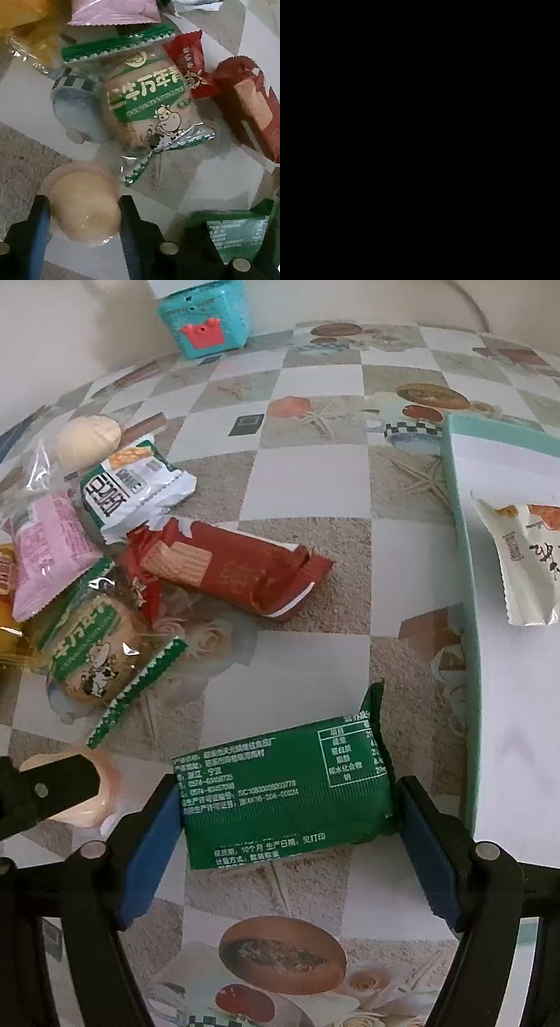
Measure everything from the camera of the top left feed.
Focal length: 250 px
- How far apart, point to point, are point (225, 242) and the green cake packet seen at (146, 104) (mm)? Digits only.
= 97
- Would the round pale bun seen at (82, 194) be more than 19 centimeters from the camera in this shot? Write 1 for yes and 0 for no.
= 0
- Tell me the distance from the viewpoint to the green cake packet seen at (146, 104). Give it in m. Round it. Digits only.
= 0.12
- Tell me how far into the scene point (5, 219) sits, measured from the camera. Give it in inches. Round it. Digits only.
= 4
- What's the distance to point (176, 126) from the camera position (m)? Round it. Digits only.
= 0.13
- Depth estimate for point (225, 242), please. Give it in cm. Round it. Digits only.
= 14
